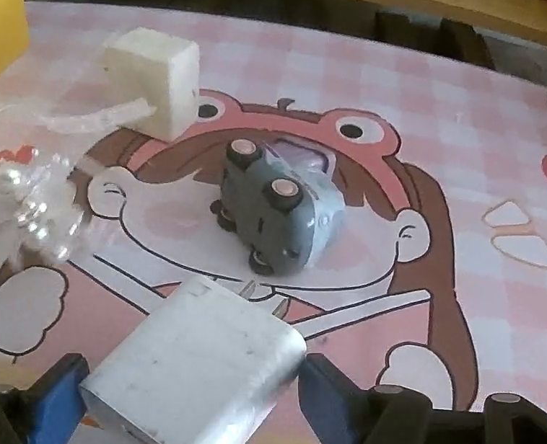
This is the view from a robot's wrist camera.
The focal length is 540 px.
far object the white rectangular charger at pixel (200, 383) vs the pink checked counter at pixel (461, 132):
the pink checked counter
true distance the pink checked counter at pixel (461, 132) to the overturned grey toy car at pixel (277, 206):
18.2 cm
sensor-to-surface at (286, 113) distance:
32.4 cm
